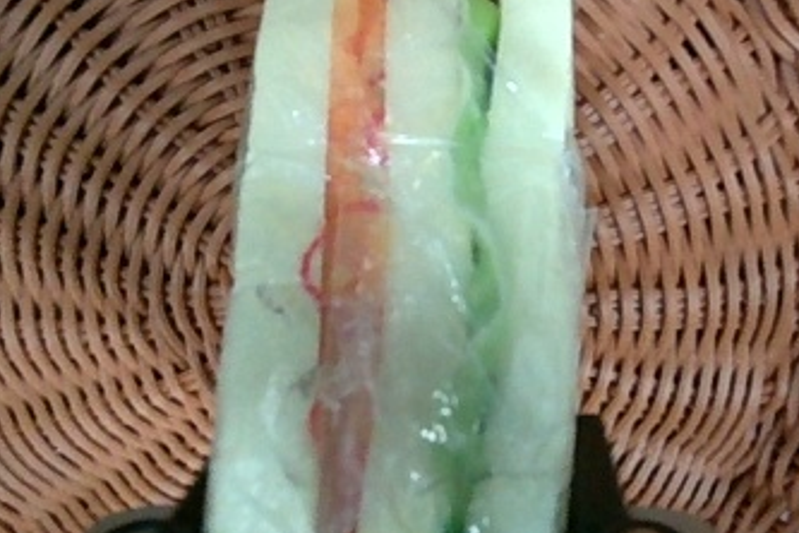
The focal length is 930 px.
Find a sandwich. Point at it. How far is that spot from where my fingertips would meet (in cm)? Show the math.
Where the fingertips would meet: pixel (422, 457), depth ≈ 16.3 cm
Sandwich: pixel (401, 171), depth ≈ 13.7 cm
Forward = object depth - fingertip depth = 13.7 - 16.3 = -2.6 cm
Right of the fingertips ≈ -0.1 cm
Down from the fingertips ≈ -5.1 cm
Straight-line distance = √(forward² + right² + down²) = √((-2.6)² + (-0.1)² + (-5.1)²) = 5.7 cm
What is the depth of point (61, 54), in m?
0.200
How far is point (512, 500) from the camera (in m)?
0.128
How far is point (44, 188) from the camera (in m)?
0.204
